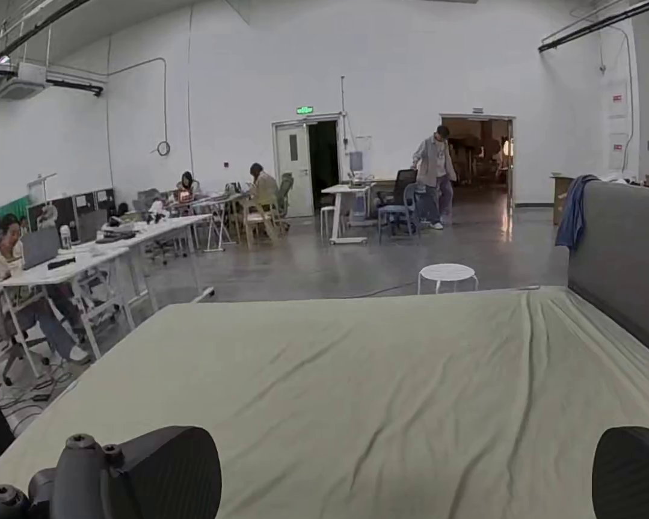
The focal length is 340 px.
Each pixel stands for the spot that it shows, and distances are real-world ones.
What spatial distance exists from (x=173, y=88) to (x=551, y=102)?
8.58m

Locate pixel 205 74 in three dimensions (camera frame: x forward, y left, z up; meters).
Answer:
(6.767, 2.847, 4.044)

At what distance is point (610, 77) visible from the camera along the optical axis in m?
5.14

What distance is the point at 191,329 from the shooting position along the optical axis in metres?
1.37

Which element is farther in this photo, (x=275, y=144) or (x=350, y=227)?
(x=275, y=144)

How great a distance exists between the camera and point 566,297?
3.913 feet

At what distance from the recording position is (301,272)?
3.66 meters

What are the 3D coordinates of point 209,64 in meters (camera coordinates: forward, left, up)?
(6.705, 2.769, 4.255)

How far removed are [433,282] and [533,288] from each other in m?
0.62

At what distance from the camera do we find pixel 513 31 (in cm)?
559.9

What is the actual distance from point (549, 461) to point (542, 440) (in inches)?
2.42

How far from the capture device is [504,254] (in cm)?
364.3

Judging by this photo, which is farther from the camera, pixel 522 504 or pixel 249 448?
pixel 249 448

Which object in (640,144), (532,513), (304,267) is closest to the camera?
(532,513)

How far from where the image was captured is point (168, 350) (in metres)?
1.21

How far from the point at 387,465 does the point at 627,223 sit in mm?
1083

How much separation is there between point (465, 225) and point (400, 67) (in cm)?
363.0

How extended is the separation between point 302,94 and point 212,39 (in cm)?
261.5

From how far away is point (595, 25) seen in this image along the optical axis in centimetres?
363.5

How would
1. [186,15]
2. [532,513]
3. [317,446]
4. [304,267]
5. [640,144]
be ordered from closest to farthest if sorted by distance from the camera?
1. [532,513]
2. [317,446]
3. [304,267]
4. [640,144]
5. [186,15]

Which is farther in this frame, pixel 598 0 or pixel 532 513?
pixel 598 0

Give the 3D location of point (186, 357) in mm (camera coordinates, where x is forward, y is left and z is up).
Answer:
(1148, 504, -339)

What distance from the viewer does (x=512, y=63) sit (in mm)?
5828
